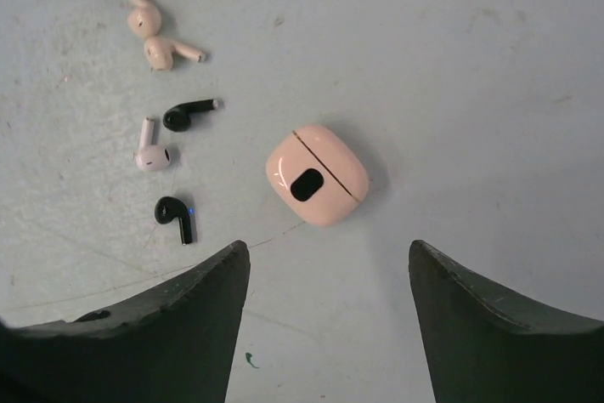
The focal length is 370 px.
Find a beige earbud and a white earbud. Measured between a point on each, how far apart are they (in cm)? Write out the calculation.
Beige earbud: pixel (143, 19), depth ~ 19.9 cm
White earbud: pixel (154, 156), depth ~ 20.7 cm
Difference in the image plane ~ 7.5 cm
Depth difference = 20.7 - 19.9 = 0.8 cm
Total distance = sqrt(difference in the image plane**2 + depth difference**2) = sqrt(7.5**2 + 0.8**2) = 7.5 cm
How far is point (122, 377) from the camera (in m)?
0.061
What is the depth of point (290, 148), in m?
0.193
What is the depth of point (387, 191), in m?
0.214
